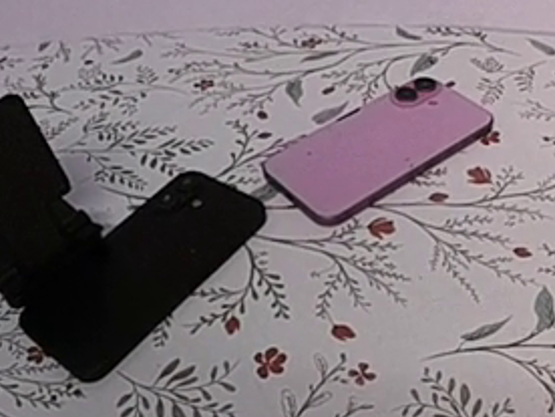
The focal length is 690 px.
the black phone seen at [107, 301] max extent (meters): 0.145
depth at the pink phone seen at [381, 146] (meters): 0.412
